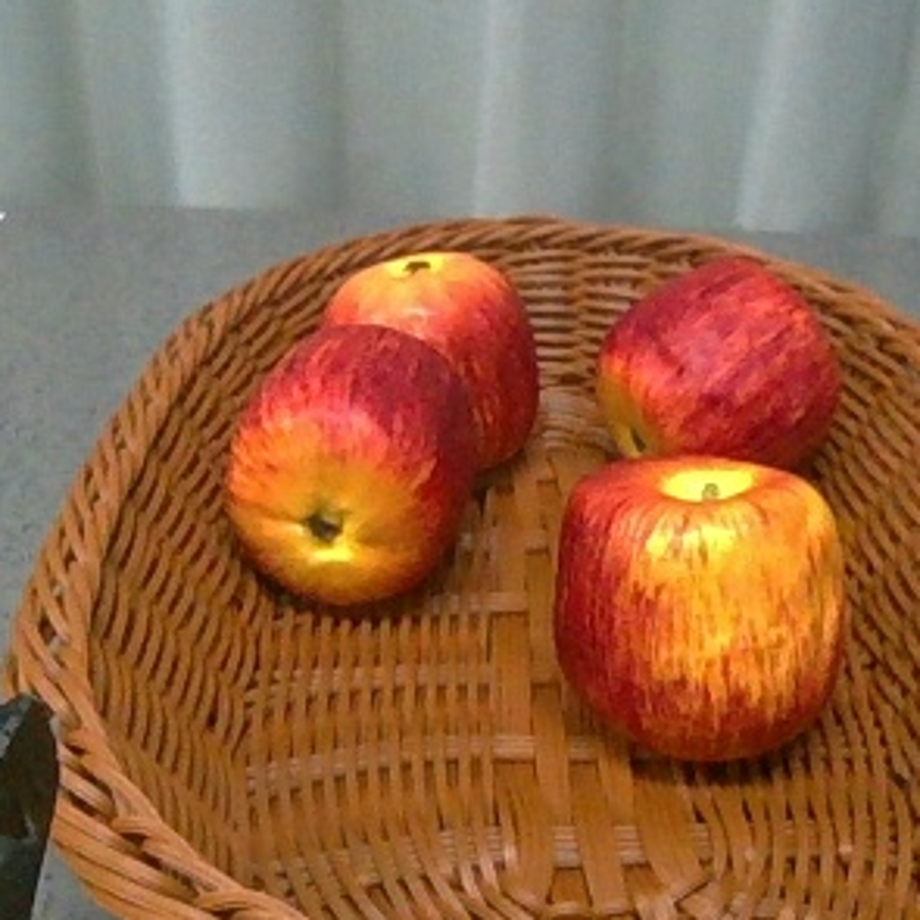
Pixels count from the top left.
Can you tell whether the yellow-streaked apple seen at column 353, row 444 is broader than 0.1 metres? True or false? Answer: false
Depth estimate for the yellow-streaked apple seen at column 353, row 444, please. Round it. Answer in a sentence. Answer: It's 0.31 metres away.
